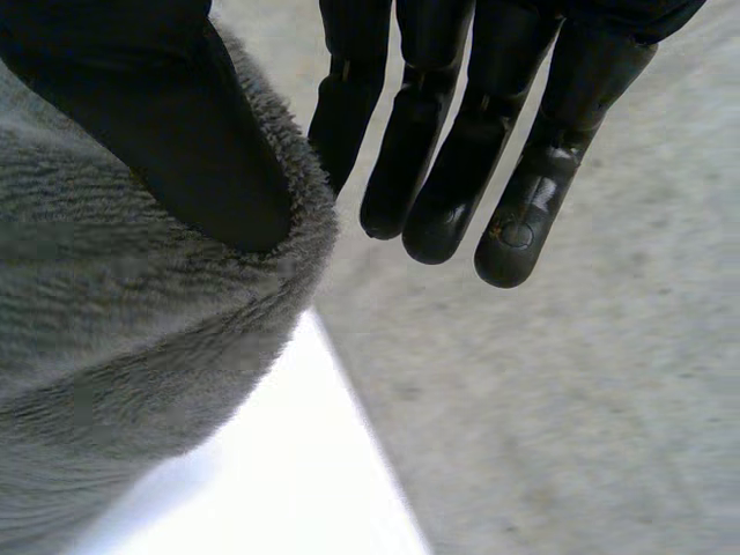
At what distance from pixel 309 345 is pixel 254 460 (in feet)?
0.742

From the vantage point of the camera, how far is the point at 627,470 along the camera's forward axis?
0.516 meters

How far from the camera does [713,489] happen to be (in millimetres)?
486

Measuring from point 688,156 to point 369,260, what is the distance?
0.413 meters

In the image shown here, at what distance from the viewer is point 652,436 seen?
51.1cm

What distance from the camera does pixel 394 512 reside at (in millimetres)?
549

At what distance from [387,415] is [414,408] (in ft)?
0.127

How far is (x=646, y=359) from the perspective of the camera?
52.2 centimetres

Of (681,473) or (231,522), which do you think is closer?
(231,522)

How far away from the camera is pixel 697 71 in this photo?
0.538m

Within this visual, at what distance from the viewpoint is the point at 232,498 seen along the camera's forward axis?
1.095ft

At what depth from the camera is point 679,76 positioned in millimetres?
544

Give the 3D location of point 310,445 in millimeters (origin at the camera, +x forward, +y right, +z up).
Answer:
(464, -57, -176)

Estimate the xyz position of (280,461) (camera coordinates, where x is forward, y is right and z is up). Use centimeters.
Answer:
(40.6, -7.7, -16.8)

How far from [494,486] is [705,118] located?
508 mm

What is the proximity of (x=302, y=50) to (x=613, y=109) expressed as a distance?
0.475m

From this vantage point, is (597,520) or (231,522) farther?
(597,520)

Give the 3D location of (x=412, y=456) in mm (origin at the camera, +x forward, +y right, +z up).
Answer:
(602, 61, -242)

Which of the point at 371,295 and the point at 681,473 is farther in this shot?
the point at 371,295

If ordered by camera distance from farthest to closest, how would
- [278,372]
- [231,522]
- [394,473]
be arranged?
[394,473]
[278,372]
[231,522]

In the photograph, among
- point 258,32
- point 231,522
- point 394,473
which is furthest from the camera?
point 258,32

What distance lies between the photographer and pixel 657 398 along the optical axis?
20.22 inches

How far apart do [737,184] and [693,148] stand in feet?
0.201
